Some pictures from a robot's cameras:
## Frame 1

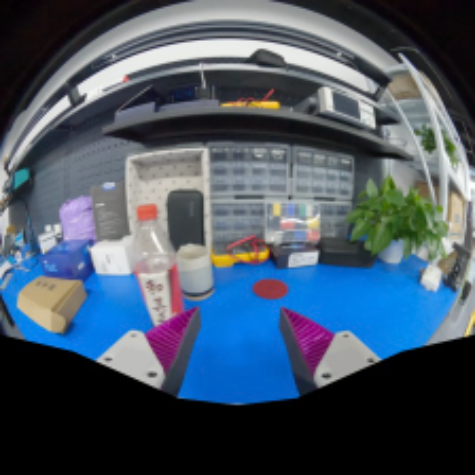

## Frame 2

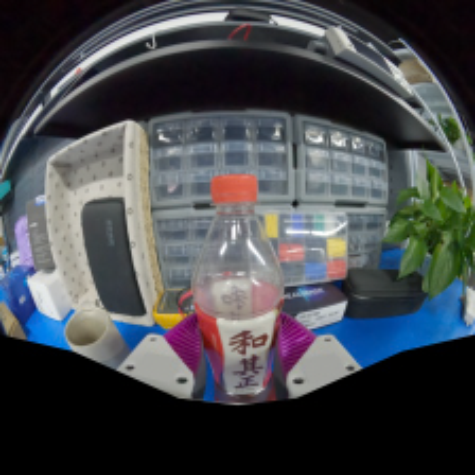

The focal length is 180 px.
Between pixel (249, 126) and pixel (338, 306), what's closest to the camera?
pixel (338, 306)
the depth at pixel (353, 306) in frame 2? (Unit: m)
0.259
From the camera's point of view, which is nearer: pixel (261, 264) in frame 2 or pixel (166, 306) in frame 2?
pixel (261, 264) in frame 2
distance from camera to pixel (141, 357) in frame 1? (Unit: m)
0.068
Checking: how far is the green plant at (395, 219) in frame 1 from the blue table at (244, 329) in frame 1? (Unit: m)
0.516
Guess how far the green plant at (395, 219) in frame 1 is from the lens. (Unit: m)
0.398
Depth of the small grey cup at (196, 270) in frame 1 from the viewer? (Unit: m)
0.375
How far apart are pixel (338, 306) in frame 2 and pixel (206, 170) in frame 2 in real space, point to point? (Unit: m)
0.329
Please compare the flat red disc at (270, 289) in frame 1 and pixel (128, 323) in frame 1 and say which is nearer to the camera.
pixel (128, 323) in frame 1
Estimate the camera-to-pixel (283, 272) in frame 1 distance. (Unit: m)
0.519
